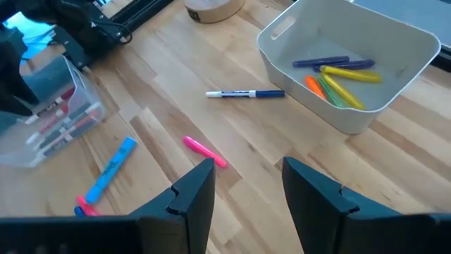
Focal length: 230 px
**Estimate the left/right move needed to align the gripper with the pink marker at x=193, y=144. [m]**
Best guess: 0.069m to the left.

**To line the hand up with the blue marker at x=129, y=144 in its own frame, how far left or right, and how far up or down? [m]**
Go 0.185m to the left and 0.109m down.

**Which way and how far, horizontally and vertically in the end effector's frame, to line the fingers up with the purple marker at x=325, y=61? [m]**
Go 0.144m to the right and 0.027m up.

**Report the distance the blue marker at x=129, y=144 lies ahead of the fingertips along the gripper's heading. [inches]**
Roughly 10.3in ahead of the tips.

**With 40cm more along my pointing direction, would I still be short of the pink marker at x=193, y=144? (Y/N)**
N

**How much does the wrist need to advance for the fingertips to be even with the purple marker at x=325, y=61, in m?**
Approx. 0.290m.

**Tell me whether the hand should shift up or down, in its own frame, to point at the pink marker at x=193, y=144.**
Go down.

